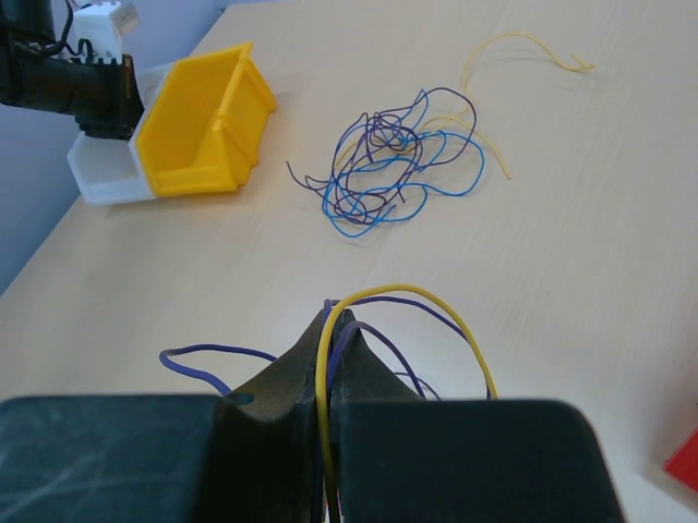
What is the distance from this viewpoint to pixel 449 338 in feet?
1.092

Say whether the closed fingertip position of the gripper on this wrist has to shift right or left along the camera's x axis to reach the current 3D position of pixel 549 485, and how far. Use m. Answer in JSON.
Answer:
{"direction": "right", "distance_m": 0.019}

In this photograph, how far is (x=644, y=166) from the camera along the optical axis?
341mm

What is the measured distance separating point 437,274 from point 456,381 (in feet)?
0.299

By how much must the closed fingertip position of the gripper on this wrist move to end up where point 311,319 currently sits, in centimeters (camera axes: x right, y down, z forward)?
(-3.0, 3.0, 23.6)

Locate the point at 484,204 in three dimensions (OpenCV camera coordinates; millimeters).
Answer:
(117, -53, 377)

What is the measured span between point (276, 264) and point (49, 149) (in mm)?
453

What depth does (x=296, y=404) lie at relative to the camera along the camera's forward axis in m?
0.069

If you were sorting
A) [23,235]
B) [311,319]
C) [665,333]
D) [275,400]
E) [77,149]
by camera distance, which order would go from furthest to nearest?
[23,235] → [77,149] → [311,319] → [665,333] → [275,400]

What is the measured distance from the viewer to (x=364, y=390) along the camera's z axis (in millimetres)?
79

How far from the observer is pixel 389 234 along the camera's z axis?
0.399 metres

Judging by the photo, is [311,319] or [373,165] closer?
[311,319]

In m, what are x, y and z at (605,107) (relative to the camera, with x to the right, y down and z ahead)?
(0.226, -0.140, 0.379)

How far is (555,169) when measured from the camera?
36.8cm

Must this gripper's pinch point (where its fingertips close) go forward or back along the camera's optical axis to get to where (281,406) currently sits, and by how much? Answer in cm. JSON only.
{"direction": "back", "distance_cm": 8.1}

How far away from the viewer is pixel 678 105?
35.5 cm

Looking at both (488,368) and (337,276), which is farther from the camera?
(337,276)

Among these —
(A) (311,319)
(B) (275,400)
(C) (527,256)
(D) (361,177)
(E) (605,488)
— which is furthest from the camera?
(D) (361,177)

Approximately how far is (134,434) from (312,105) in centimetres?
54.2

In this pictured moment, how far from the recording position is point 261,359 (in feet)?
1.263

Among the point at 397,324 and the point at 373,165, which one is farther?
the point at 373,165

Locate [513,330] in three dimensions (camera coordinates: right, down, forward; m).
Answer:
(0.120, 0.049, 0.318)

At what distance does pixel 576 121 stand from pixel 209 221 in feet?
1.279

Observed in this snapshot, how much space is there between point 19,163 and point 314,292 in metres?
0.511

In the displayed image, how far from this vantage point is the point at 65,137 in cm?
64.2

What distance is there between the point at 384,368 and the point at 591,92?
0.410 metres

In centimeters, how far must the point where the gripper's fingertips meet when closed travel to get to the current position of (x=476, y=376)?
20.0
